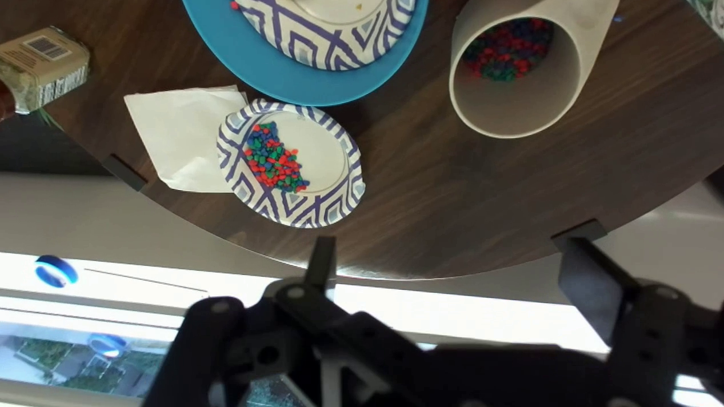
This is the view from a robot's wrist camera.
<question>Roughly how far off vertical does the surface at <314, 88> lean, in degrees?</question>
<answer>28</answer>
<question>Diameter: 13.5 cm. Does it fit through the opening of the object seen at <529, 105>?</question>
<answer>no</answer>
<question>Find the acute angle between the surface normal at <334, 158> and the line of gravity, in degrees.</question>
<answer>8</answer>
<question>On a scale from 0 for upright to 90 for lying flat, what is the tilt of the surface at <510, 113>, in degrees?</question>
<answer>1</answer>
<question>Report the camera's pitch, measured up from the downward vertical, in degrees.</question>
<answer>40</answer>
